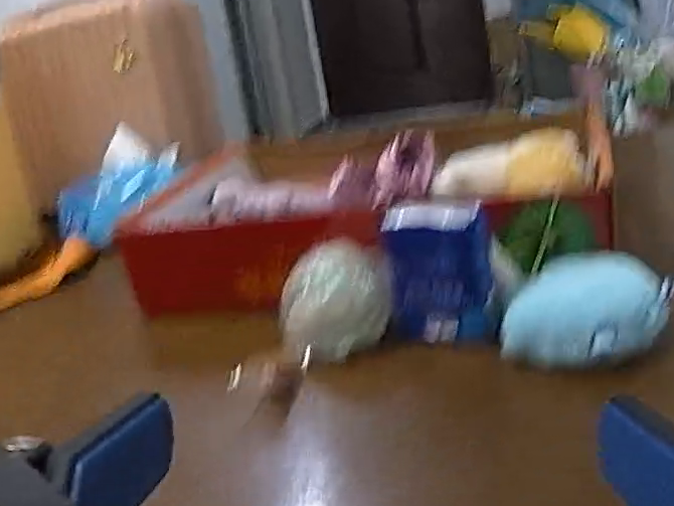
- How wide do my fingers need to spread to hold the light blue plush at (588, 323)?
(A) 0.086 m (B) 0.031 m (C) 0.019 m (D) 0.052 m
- (A) 0.086 m
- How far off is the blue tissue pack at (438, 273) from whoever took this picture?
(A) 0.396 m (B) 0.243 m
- (A) 0.396 m
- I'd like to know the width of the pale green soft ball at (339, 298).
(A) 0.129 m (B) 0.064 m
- (B) 0.064 m
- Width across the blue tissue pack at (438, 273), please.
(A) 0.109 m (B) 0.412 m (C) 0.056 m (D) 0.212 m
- (C) 0.056 m
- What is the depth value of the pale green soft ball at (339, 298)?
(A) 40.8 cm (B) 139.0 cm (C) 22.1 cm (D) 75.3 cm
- (A) 40.8 cm
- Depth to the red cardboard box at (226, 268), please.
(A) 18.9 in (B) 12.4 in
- (A) 18.9 in
